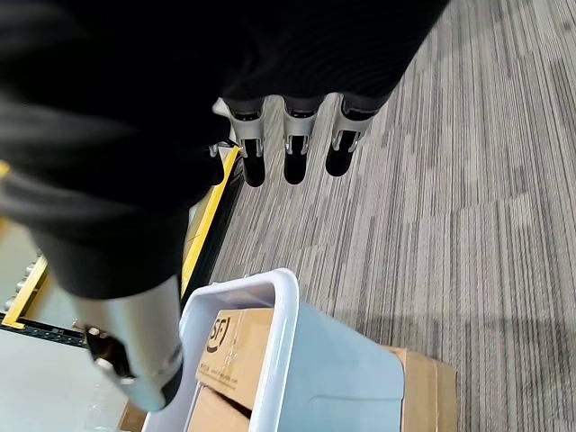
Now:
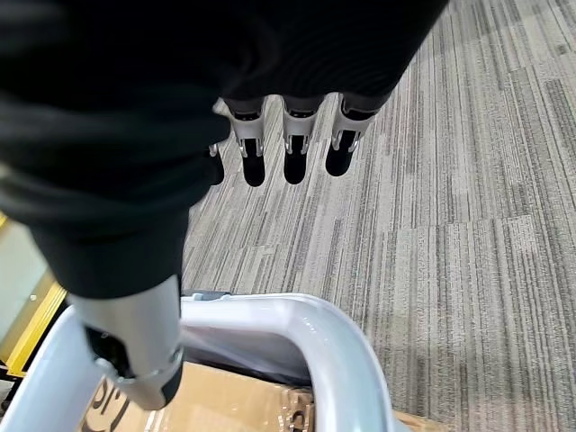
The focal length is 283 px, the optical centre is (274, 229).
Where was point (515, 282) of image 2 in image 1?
[512, 252]
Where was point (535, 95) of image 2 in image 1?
[540, 78]
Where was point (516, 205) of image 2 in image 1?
[516, 186]
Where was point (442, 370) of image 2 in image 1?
[452, 328]
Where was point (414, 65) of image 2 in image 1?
[435, 63]
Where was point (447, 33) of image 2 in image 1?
[465, 26]
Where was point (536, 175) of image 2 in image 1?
[536, 155]
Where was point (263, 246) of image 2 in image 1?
[316, 245]
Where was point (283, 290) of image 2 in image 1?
[333, 279]
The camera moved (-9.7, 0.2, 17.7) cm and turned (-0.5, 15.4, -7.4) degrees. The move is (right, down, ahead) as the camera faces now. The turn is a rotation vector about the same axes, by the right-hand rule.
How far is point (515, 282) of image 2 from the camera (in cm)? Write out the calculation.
In image 1: (512, 252)
Lens distortion: small
Corrected for the turn = (512, 252) rotated by (0.5, -15.4, 7.4) degrees = (400, 267)
Parallax in x = 400 - 515 = -115 px
Pixels from centre = 400 - 274 = 126 px
Depth = (focal length · move right - pixels from centre · move ahead) / parallax = (283 · (-9.7) - 126 · 17.7) / (-115) = (-2745.1 - 2230.2) / (-115) = -4975.3 / (-115) = 43.3 cm
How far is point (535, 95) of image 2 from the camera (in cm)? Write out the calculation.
In image 1: (540, 78)
Lens distortion: small
Corrected for the turn = (540, 78) rotated by (0.5, -15.4, 7.4) degrees = (437, 128)
Parallax in x = 437 - 535 = -98 px
Pixels from centre = 437 - 274 = 163 px
Depth = (focal length · move right - pixels from centre · move ahead) / parallax = (283 · (-9.7) - 163 · 17.7) / (-98) = (-2745.1 - 2885.1) / (-98) = -5630.2 / (-98) = 57.5 cm
